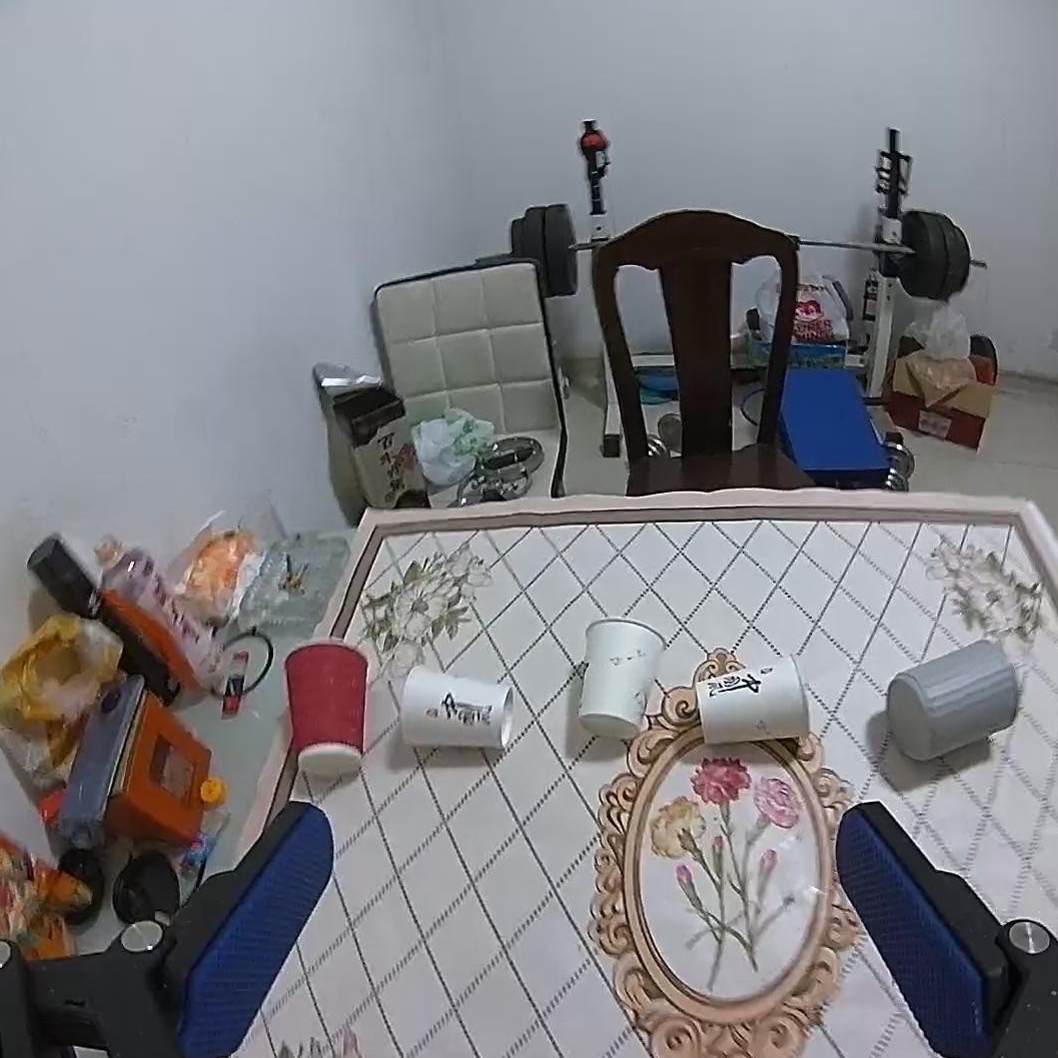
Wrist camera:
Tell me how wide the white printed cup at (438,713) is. 5.8cm.
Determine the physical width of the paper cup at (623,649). 5.6cm.
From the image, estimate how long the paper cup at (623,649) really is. 10.0cm.
